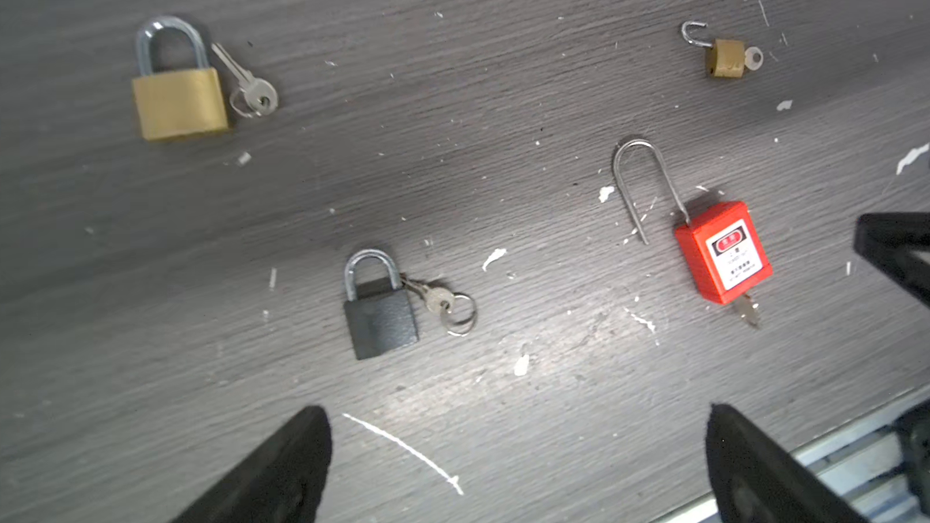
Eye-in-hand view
1. Panning which way, right or left, would bring the key at 254,89 through the centre of the view before it exits?
Left.
2. If this photo were printed and then turned round through a half circle, which side would the brass padlock at 178,98 be on, left or right?
Right.
3. Reading the picture like a line of English text, which of the shackle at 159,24 or the black padlock at 378,315 would you reach last?
The black padlock.
4. If the robot exchanged the positions of the shackle and the black padlock at 378,315, would the black padlock at 378,315 appear on the left or right of the shackle?
Left.
5. If the gripper's shell got scuffed by the key at 254,89, which side, left or right in the camera's view, would the scuff most likely be on?
Left.
